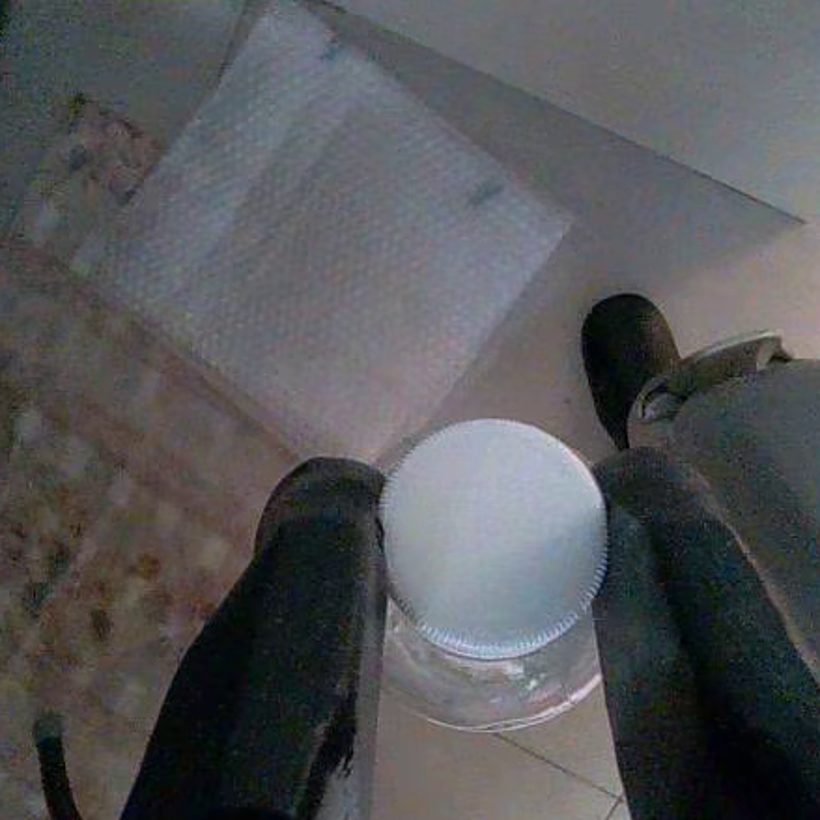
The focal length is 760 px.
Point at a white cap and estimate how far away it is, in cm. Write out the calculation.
Location: (492, 505)
Edge pixels: (494, 421), (494, 658)
Apparent size = 658 − 421 = 237 px
Actual size ≈ 2.9 cm
Distance = focal length × actual size / apparent size = 760 × 2.9 / 237 = 9.3 cm
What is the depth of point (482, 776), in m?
0.671
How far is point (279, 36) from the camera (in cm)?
59.4
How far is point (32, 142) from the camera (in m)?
0.650
